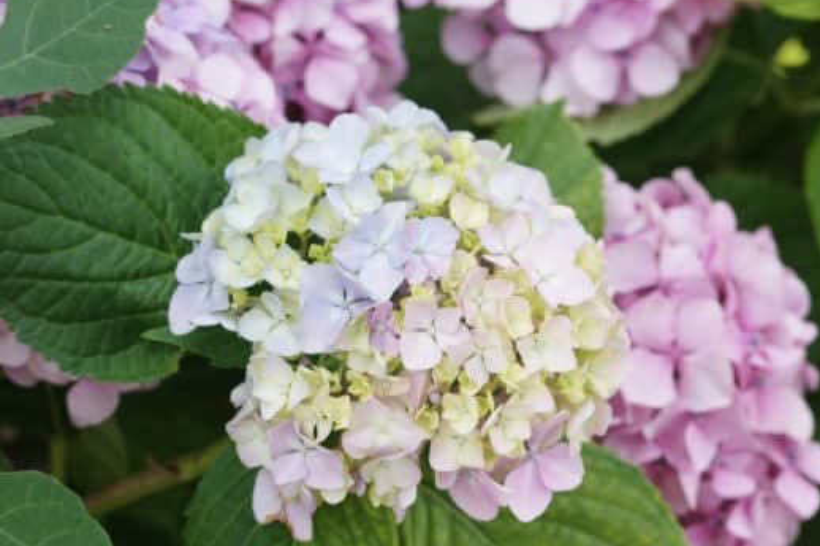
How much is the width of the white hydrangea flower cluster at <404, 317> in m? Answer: Looks like 0.121 metres.
